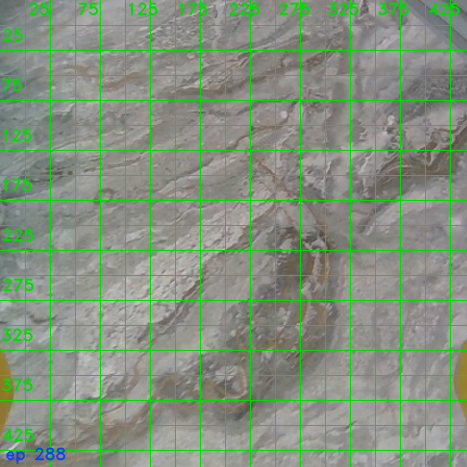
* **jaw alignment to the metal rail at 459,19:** Right by 0.155 meters / up by 0.049 meters.
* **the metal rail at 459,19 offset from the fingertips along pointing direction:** 0.253 meters.
